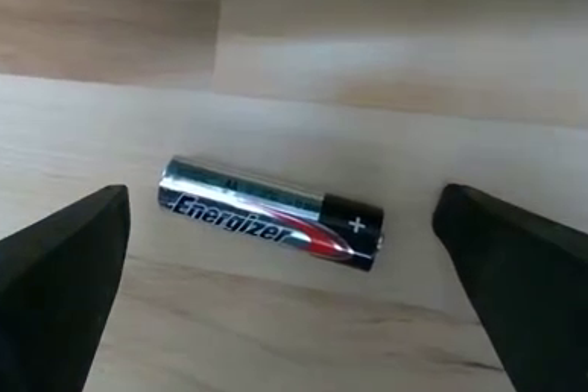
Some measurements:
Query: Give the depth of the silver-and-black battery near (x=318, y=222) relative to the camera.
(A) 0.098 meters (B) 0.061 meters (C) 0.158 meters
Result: A
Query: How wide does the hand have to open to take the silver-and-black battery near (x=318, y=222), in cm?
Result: 1.2 centimeters
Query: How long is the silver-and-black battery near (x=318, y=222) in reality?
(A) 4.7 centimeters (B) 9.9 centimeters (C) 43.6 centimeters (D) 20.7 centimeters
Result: A
